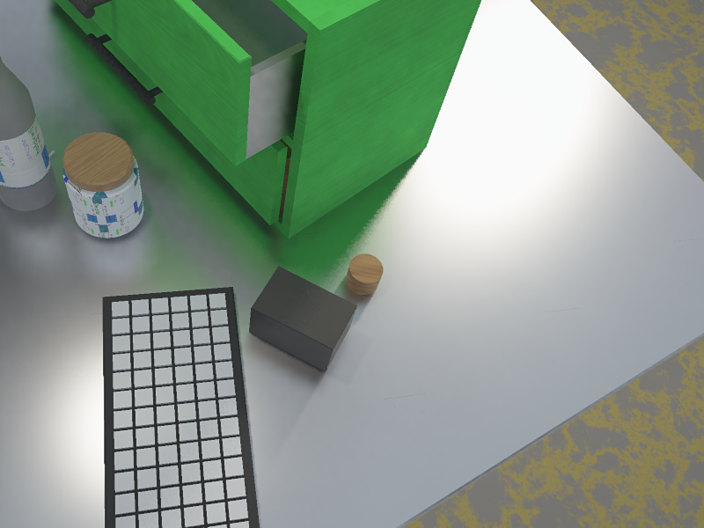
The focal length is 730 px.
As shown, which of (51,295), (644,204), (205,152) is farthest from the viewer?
(644,204)

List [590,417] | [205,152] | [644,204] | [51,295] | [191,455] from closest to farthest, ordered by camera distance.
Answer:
[191,455]
[51,295]
[205,152]
[644,204]
[590,417]

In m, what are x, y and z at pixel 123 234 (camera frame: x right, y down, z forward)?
(-0.244, -0.031, 0.775)

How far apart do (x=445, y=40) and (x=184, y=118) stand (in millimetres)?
303

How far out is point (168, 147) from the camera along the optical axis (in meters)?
0.852

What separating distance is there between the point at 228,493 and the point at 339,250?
11.57 inches

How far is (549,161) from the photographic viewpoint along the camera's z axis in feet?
3.076

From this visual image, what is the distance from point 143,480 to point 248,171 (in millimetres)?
324

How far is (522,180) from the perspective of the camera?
2.996 feet

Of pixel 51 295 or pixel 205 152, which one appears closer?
pixel 51 295

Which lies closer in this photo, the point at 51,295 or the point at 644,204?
the point at 51,295

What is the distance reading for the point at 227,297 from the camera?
2.452 ft

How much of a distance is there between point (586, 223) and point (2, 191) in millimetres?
667

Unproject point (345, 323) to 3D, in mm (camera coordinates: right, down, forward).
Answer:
(-6, 58, 708)

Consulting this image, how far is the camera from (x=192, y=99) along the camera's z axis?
0.650 meters

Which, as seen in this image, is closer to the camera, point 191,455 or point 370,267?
point 191,455

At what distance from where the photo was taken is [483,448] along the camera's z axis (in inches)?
28.42

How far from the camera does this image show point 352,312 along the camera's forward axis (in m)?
0.715

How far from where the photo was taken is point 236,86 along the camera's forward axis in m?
0.576

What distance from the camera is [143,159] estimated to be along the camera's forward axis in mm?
837

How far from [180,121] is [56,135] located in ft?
0.476

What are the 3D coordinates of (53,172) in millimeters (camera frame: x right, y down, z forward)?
(-321, -98, 780)

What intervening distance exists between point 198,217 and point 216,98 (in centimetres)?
22.3
